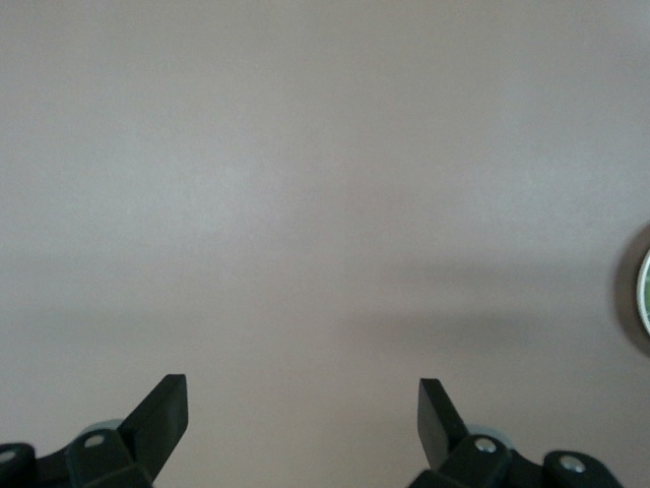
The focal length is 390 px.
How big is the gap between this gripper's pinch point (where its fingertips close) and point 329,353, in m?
0.331

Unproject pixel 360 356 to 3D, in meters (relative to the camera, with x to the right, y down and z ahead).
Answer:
(0.039, 0.134, 0.488)

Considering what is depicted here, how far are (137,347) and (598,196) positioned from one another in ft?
1.966

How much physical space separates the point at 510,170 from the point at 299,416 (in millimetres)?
400

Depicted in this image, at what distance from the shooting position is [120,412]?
1.623ft

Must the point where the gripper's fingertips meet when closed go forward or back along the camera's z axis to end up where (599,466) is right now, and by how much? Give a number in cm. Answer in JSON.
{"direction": "back", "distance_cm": 6.8}

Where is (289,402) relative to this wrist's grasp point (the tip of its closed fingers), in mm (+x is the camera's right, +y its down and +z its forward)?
(-38, 130, 327)

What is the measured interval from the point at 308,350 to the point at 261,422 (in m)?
0.110

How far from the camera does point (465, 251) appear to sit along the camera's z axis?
0.481 m

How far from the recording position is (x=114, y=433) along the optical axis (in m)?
0.107

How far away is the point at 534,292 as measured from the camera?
0.482 meters

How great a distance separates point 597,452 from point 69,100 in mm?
784

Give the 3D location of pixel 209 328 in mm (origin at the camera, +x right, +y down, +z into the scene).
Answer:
(-148, 100, 490)

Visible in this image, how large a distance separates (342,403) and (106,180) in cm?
40.3

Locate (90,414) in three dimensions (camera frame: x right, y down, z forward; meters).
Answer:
(-0.301, 0.210, 0.495)

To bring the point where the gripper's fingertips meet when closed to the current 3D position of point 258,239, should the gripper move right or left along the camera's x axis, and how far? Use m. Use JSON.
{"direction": "left", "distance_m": 0.075}

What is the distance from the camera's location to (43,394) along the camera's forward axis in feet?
1.624

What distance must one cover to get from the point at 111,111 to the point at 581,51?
0.573 meters

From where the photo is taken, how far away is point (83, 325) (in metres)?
0.491

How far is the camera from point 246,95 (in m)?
0.475

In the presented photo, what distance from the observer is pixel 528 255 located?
18.89 inches

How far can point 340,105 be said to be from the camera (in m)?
0.474
